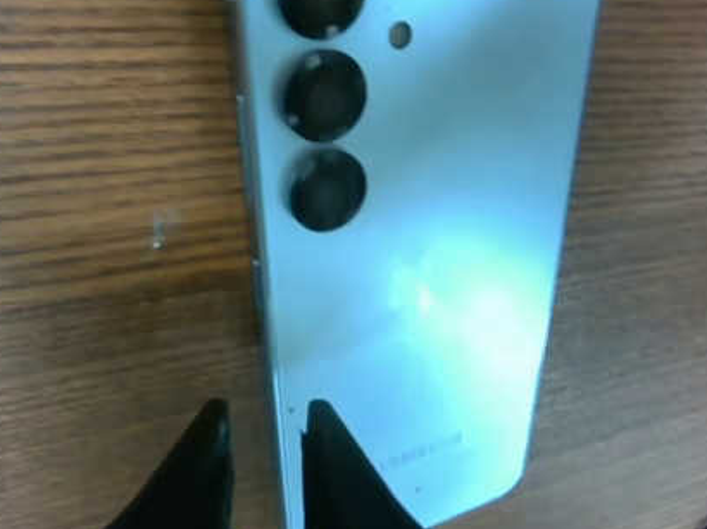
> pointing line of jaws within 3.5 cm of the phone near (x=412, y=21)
no
